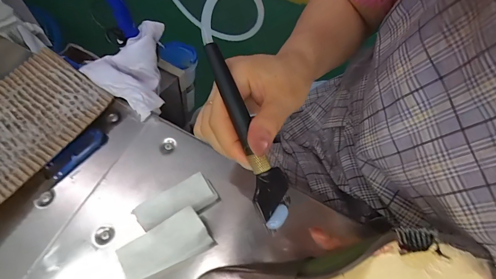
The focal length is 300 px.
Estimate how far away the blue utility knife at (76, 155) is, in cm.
37.9
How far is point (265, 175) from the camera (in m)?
0.220
